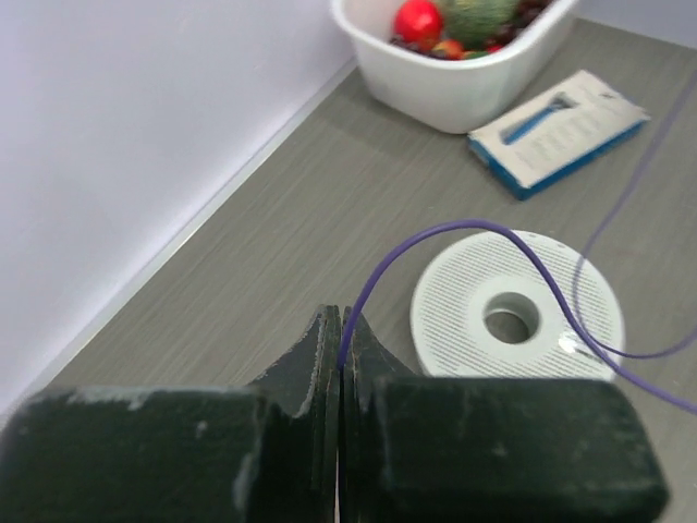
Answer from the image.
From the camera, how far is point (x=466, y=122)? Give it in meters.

0.585 m.

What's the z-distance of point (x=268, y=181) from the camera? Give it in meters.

0.649 m.

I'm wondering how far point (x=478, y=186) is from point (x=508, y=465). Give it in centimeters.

57.9 cm.

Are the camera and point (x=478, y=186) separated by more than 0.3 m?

Yes.

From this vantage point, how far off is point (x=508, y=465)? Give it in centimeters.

3.1 cm.

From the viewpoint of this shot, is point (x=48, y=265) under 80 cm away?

Yes.

